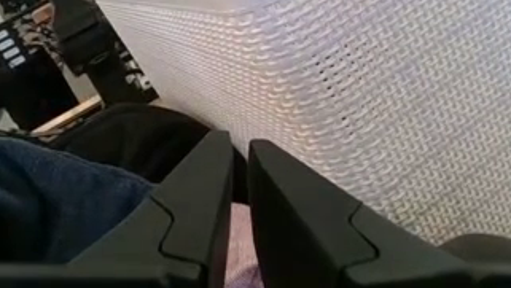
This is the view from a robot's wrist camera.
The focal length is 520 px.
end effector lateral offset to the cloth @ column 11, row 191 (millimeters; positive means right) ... -101
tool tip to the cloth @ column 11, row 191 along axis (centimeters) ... 12.5
